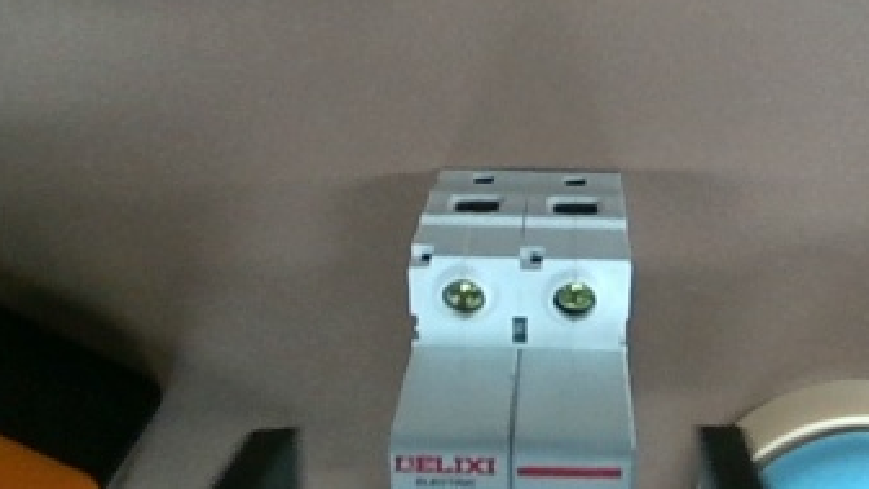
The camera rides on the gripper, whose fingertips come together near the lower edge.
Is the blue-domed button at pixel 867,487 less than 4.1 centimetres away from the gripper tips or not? No.
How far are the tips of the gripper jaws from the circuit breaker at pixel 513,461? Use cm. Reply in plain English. The Euclidean distance from the gripper fingertips to the circuit breaker at pixel 513,461 is 2.1 centimetres.
